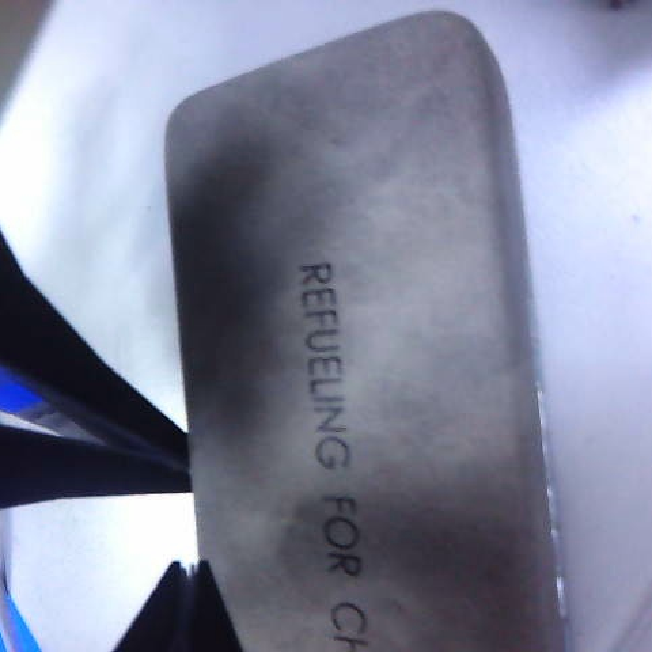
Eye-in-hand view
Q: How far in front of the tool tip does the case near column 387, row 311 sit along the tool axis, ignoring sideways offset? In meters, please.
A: 0.027 meters
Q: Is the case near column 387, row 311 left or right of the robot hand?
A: right
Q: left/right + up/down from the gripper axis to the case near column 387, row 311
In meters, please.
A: right 0.032 meters; up 0.030 meters
